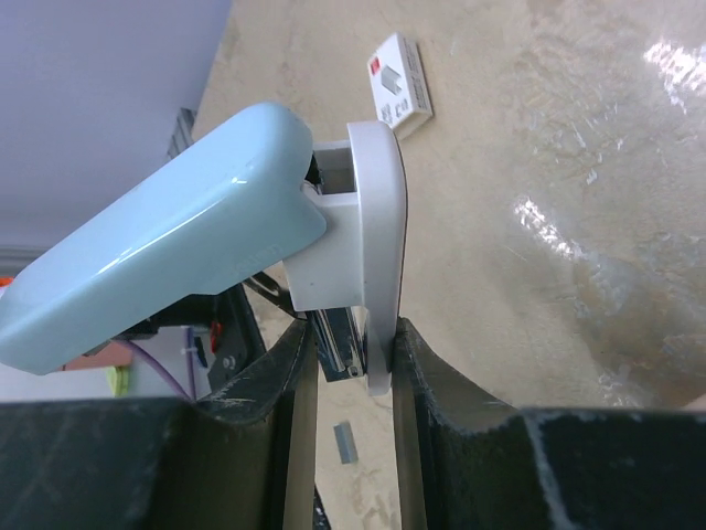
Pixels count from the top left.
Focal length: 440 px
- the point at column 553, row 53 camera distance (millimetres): 196
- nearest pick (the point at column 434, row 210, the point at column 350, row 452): point at column 434, row 210
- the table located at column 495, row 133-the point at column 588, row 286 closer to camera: point at column 588, row 286
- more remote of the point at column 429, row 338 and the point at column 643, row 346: point at column 429, row 338
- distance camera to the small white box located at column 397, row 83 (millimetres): 250
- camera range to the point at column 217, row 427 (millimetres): 42
